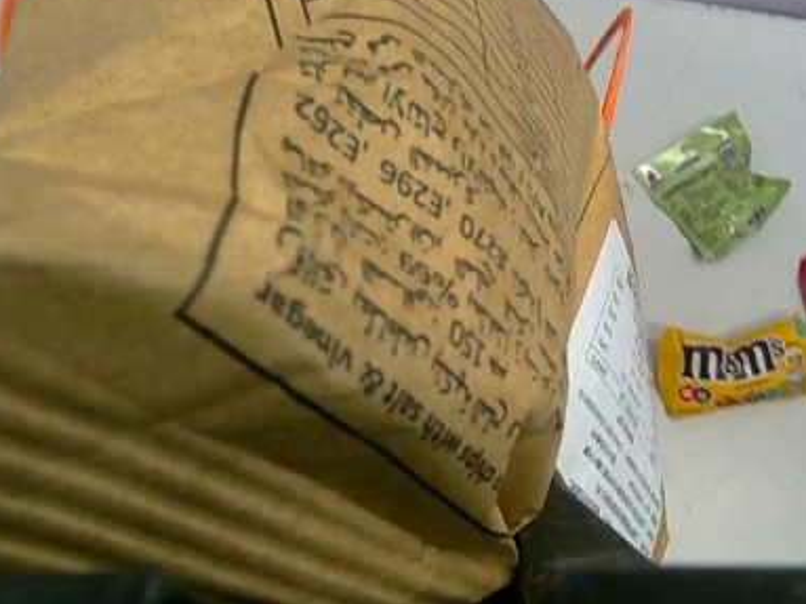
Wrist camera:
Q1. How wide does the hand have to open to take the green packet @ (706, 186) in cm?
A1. 7.4 centimeters

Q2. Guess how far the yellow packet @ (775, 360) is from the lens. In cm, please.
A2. 57.6 centimeters

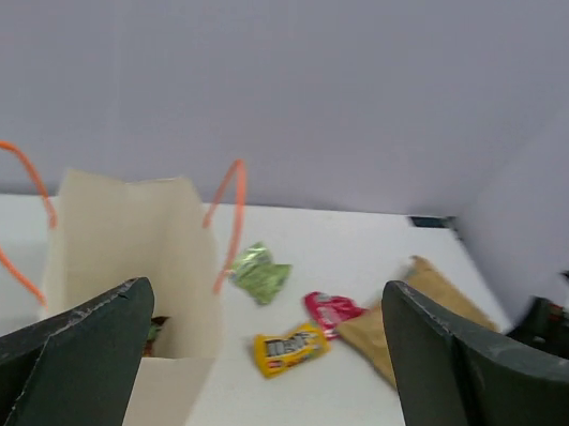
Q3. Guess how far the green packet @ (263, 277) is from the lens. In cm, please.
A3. 69.1 centimeters

